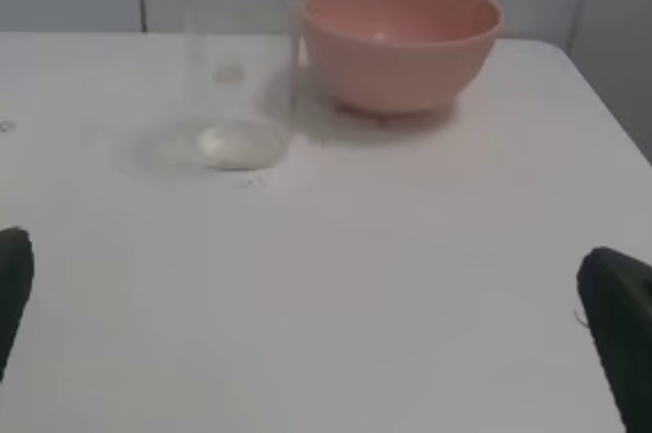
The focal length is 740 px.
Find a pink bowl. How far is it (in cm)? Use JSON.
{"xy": [427, 23], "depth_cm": 59.7}
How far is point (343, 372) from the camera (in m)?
0.36
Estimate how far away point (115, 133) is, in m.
0.55
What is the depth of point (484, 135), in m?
0.54
